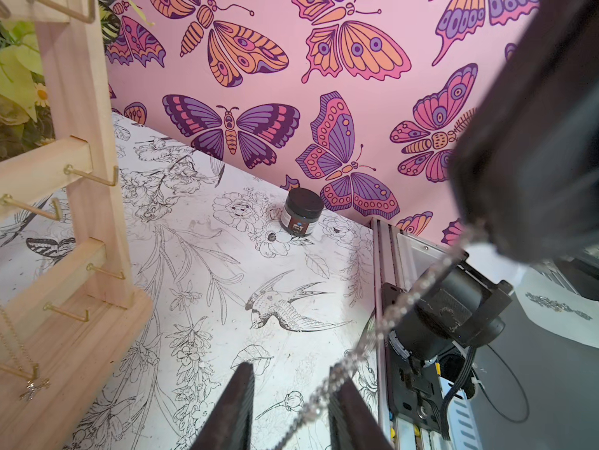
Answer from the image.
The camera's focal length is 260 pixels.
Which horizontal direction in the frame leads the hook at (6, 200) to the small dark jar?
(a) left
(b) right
b
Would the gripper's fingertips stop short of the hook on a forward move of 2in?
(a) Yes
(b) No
a
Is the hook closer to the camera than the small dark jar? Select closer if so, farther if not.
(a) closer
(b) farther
a
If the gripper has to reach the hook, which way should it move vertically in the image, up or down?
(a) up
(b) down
a
